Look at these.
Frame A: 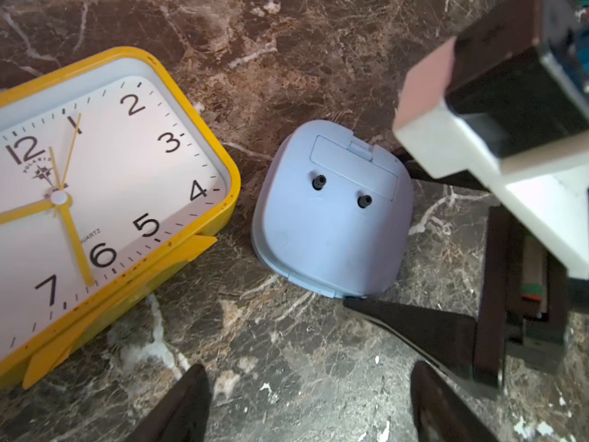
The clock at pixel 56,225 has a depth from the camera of 143mm.
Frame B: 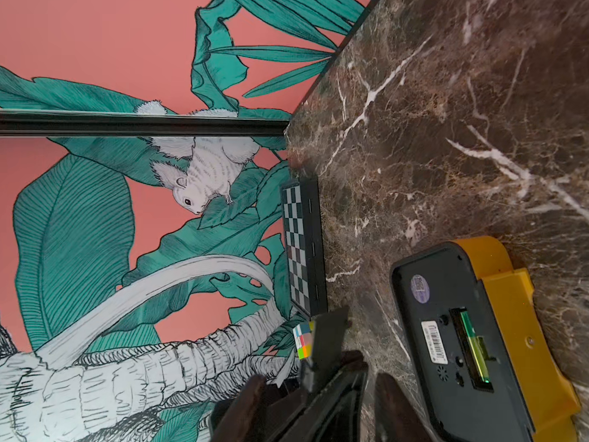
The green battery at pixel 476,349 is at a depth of 202mm.
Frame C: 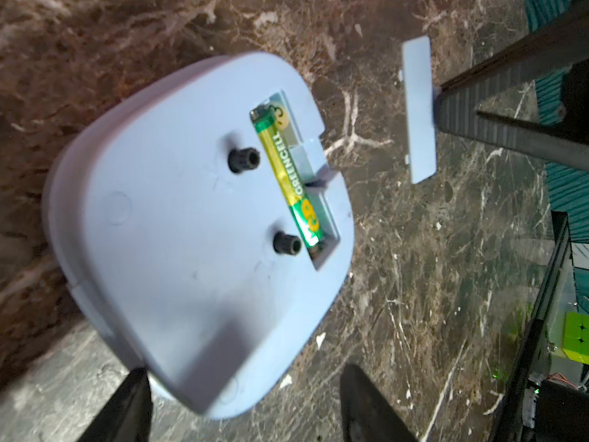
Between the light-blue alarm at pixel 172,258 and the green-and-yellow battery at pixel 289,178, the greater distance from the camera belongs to the green-and-yellow battery.
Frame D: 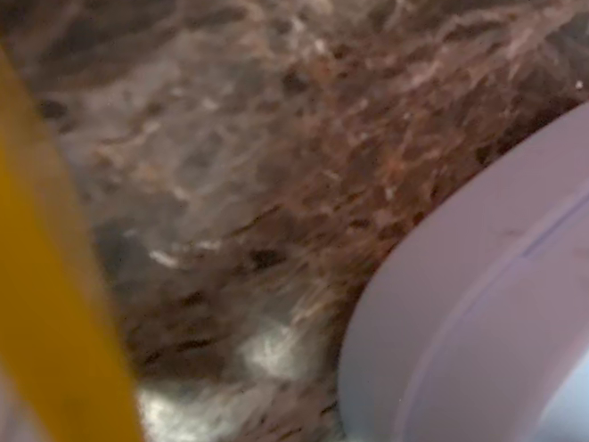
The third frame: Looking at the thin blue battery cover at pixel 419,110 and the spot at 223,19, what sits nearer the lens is the spot at 223,19.
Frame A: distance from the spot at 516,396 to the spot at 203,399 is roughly 248mm
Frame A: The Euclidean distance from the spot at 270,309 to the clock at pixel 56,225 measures 116mm.
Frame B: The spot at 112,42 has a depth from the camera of 417mm.
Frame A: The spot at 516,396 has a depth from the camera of 227mm.
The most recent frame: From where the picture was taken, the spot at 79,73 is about 76mm away.
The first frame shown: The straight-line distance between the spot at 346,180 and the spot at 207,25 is 154mm.
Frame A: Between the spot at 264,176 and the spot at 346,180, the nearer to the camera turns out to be the spot at 346,180.
